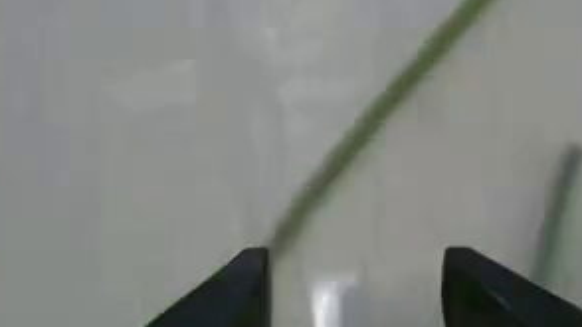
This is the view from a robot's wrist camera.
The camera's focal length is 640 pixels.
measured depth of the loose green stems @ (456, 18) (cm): 18.5
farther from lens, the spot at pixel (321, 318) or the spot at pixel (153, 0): spot at pixel (153, 0)
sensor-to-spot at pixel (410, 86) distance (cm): 18.4
